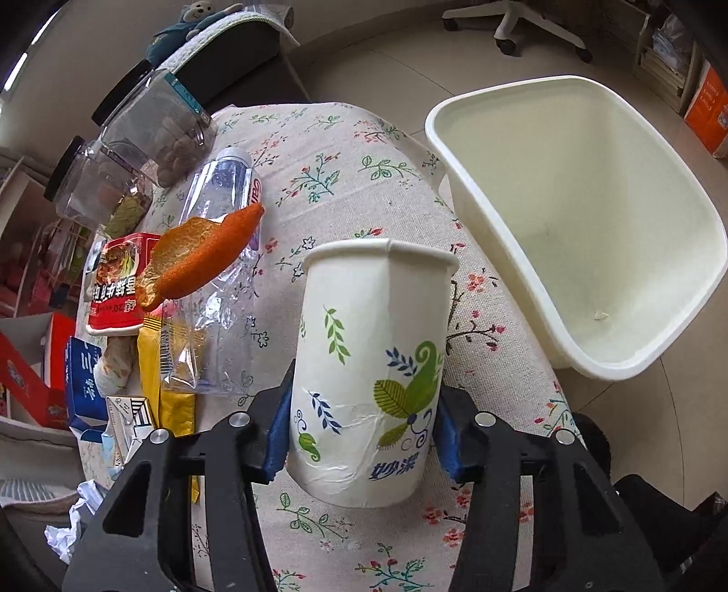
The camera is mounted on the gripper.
- Depth estimate for the spot at pixel (x=465, y=138), please. [centimeters]
- roughly 19.2 cm
- Hey, which is nearer the camera, the spot at pixel (x=540, y=384) or the spot at pixel (x=265, y=388)?
- the spot at pixel (x=540, y=384)
- The spot at pixel (x=467, y=399) is less than 4.6 cm from camera, true?
- no
- Does the spot at pixel (x=361, y=404) lie beyond 20 cm of the camera?
- no
- in the picture how much farther away the spot at pixel (x=408, y=90) is than the spot at pixel (x=285, y=479)
[centimeters]
- roughly 44.9 cm
- Estimate the distance that separates the spot at pixel (x=361, y=404) and the spot at pixel (x=408, y=90). [centimeters]
- roughly 76.2 cm
